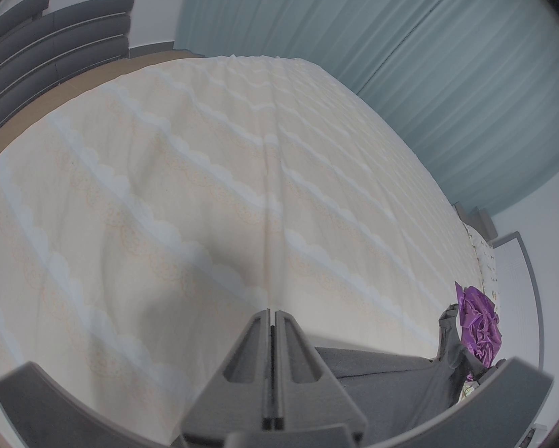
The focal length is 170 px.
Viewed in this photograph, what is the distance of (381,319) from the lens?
17.2 cm

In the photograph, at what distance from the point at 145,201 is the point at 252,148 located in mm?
128

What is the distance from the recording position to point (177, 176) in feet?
0.444

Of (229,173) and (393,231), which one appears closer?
(229,173)

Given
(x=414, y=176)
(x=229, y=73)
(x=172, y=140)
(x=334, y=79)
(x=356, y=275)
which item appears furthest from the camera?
(x=334, y=79)

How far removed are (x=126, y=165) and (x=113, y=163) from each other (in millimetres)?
13

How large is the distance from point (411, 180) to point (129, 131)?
0.688m

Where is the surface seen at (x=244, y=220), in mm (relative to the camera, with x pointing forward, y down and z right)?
(148, -3, -30)

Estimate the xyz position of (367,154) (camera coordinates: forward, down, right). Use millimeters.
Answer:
(356, -155, 198)

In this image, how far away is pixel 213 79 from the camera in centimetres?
22.5

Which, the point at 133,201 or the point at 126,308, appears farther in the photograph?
the point at 133,201

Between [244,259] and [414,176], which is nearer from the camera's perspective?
[244,259]

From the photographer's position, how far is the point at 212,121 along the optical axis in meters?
0.183

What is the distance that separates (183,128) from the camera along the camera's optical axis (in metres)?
0.158

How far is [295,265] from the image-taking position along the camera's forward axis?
150 mm

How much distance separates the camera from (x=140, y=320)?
81 mm

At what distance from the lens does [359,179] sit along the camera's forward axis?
278 millimetres

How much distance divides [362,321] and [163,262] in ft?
0.619

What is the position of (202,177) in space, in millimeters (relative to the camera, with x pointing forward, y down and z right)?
(147, -42, -70)

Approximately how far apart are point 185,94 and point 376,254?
32.9cm

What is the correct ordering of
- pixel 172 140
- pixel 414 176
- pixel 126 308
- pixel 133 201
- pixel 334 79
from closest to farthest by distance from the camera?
pixel 126 308
pixel 133 201
pixel 172 140
pixel 414 176
pixel 334 79

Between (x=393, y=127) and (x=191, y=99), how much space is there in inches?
54.07

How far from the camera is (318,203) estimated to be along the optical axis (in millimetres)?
200
